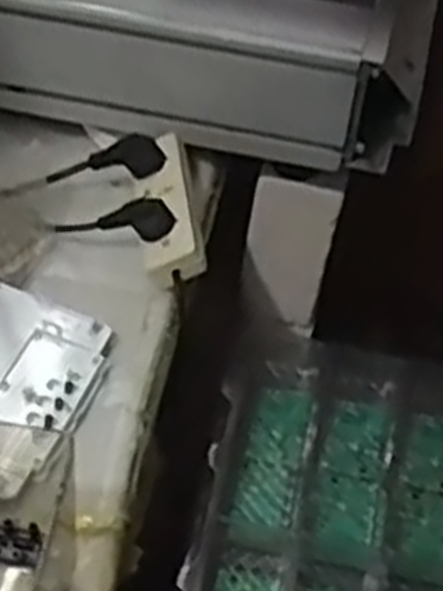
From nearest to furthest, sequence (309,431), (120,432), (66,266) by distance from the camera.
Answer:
1. (120,432)
2. (66,266)
3. (309,431)

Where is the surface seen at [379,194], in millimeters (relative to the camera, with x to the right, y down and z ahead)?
(293, -183, 1934)

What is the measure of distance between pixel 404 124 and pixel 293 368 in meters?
0.286

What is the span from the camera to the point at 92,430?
2.629 feet

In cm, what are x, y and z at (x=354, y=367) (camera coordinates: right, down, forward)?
(14.2, 7.8, 109.4)

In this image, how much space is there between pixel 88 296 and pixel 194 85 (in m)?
0.220

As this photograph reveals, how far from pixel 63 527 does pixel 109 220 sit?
29.2 cm

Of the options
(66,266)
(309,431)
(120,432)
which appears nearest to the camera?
(120,432)

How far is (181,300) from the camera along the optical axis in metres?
0.898

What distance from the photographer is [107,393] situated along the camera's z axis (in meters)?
0.825

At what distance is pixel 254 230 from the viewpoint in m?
1.073

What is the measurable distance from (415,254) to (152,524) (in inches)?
45.45

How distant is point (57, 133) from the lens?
1024 millimetres

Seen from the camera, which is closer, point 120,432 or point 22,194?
point 120,432

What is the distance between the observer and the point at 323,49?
916mm

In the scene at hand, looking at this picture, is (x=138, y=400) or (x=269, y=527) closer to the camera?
(x=138, y=400)

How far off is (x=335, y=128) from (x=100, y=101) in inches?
8.75

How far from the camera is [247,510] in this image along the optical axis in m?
0.981

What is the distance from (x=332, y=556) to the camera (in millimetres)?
944

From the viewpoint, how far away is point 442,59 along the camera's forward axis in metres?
1.631

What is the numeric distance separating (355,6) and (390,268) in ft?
3.795

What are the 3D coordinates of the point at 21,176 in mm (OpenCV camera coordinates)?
(-198, -116, 1028)
